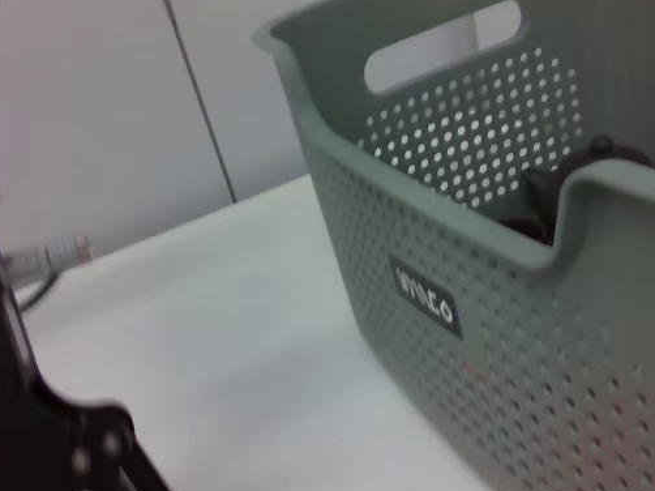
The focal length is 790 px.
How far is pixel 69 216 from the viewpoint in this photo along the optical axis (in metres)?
0.708

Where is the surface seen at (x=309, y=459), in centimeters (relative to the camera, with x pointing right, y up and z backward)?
(-0.9, -11.1, -40.8)

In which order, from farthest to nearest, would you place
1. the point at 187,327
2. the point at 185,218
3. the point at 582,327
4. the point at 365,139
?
the point at 185,218 > the point at 187,327 > the point at 365,139 > the point at 582,327

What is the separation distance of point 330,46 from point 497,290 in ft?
0.762

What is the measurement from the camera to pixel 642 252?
188 mm

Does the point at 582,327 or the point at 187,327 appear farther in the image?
the point at 187,327

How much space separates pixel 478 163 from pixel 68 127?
361mm

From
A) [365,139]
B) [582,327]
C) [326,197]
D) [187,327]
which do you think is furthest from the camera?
[187,327]

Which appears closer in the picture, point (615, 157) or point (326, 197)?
point (326, 197)

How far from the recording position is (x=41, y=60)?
654 millimetres

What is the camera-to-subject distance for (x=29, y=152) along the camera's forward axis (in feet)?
2.218

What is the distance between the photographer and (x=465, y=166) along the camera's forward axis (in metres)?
0.515

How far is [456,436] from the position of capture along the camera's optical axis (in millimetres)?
363

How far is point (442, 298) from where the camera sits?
0.307 m

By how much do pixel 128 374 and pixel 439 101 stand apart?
268mm

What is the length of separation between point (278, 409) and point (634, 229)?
0.299m

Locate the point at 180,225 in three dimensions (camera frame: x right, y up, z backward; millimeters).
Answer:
(-138, 19, -747)

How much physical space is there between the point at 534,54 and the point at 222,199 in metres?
0.347

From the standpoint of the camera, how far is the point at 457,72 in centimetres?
49.3

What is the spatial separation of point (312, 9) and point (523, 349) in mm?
248

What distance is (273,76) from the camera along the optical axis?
731 millimetres

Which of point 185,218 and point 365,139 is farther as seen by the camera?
point 185,218

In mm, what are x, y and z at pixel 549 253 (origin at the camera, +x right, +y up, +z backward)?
(61, -2, -216)
